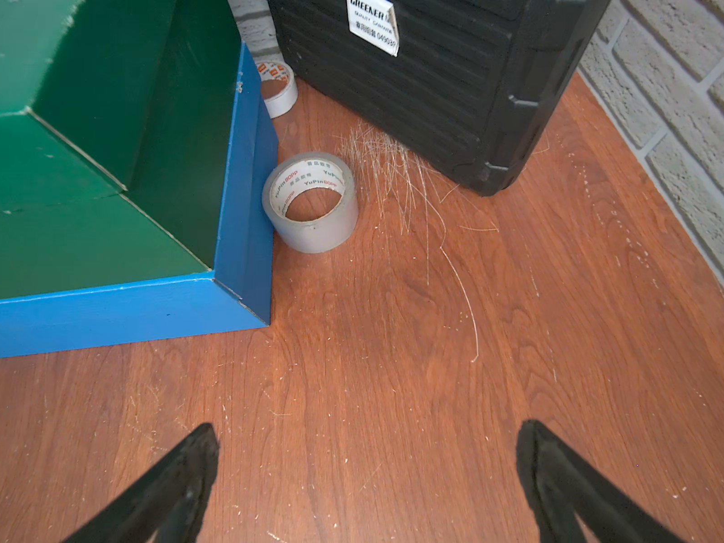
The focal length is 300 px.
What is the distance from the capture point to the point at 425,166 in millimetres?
373

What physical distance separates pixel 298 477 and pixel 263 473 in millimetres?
31

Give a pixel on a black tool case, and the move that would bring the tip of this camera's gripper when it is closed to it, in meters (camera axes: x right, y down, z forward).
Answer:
(420, 84), offset (0.052, -0.217, 0.192)

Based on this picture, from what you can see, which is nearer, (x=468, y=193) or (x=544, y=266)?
(x=544, y=266)

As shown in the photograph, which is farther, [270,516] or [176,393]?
[176,393]

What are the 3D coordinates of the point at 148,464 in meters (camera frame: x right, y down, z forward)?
(-0.184, 0.155, 0.272)

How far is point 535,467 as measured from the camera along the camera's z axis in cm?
8.8

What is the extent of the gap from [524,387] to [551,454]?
0.702 feet

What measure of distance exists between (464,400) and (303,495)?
0.499ft

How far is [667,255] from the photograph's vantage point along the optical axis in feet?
1.011

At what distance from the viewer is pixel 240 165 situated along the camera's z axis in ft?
0.879

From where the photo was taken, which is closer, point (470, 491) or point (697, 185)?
point (470, 491)

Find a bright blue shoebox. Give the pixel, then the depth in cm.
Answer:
[91, 314], 24.7 cm

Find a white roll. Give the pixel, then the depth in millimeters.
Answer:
(278,86), 432 millimeters

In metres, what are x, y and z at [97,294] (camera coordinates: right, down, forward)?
(-0.180, 0.014, 0.216)

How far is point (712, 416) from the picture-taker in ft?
0.816

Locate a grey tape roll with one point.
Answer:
(310, 201)

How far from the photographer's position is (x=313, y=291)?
0.321 meters

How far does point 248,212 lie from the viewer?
0.910ft

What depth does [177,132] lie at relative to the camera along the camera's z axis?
179 millimetres

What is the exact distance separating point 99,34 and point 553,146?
1.425 ft

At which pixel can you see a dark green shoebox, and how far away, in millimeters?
[21,165], 116 millimeters
